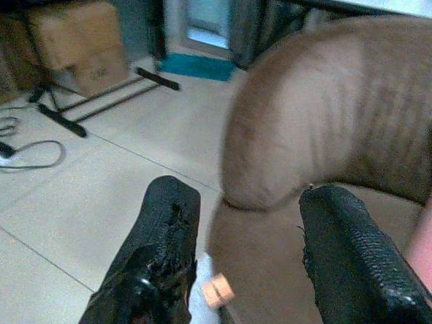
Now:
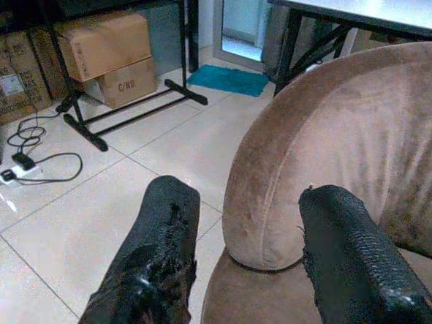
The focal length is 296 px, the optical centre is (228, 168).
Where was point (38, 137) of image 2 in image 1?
[12, 127]
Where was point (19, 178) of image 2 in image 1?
[1, 166]
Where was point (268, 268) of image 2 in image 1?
[261, 205]
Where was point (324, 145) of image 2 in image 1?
[299, 98]
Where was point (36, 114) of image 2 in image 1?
[6, 105]
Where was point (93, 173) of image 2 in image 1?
[76, 158]
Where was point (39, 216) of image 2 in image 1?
[27, 201]
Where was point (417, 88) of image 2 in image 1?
[366, 53]
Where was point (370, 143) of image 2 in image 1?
[334, 98]
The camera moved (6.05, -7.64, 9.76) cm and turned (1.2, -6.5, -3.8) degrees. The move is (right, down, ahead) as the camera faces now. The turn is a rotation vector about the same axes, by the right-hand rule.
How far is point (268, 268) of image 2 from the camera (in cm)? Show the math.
In image 1: (261, 205)
Lens distortion: small
Without the rotation = (261, 205) rotated by (-1.2, 6.5, 3.8) degrees = (293, 215)
Parallax in y = 215 - 268 = -53 px
Pixels from centre = 215 - 168 = 47 px
Depth = (focal length * move down - pixels from centre * move ahead) / parallax = (296 * (-7.64) - 47 * 9.76) / (-53) = (-2261.44 - 458.72) / (-53) = -2720.16 / (-53) = 51.3 cm
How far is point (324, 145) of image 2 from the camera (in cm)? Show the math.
In image 1: (299, 98)
Lens distortion: small
Without the rotation = (299, 98) rotated by (-1.2, 6.5, 3.8) degrees = (340, 108)
Parallax in y = 108 - 145 = -37 px
Pixels from centre = 108 - 168 = -60 px
Depth = (focal length * move down - pixels from centre * move ahead) / parallax = (296 * (-7.64) - (-60) * 9.76) / (-37) = (-2261.44 - (-585.6)) / (-37) = -1675.84 / (-37) = 45.3 cm
